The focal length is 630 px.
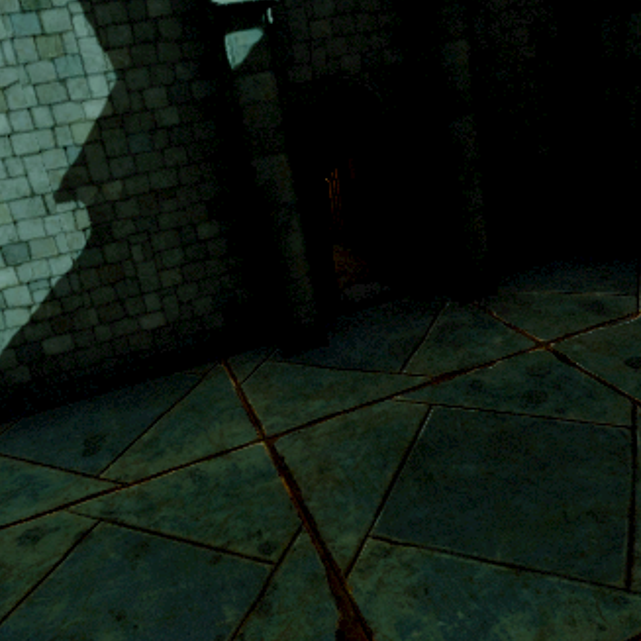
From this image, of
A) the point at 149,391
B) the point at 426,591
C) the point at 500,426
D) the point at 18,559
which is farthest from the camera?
the point at 149,391

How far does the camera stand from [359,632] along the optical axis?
5552 millimetres

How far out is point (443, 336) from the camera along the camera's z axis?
9.89 metres

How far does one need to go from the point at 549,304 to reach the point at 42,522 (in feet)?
26.2

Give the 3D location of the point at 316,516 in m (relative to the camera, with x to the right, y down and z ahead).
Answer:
(-0.04, 2.04, 6.81)

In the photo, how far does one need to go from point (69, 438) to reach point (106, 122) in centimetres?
443

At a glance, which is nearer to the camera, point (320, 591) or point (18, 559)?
point (320, 591)

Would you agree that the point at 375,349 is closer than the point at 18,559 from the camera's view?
No

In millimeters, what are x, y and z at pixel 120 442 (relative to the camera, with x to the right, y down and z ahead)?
(-2659, 1581, 8467)

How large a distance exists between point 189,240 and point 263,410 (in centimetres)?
293

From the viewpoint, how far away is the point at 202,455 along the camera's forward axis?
7.98 meters

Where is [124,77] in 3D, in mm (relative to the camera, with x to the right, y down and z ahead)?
(-2778, -3463, 8603)

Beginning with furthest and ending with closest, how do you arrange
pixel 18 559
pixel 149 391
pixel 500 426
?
pixel 149 391, pixel 500 426, pixel 18 559

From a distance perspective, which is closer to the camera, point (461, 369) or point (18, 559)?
point (18, 559)

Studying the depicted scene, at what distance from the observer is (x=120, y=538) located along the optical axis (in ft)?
22.6

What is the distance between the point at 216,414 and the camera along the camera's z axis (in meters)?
8.75

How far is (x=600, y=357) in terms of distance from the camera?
28.8 feet

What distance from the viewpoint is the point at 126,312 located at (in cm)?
965

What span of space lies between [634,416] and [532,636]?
334 centimetres

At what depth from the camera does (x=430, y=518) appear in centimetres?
657

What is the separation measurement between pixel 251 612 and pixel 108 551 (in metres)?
1.83

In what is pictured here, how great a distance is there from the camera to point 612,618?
5.36m

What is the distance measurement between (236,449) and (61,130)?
5.00 meters
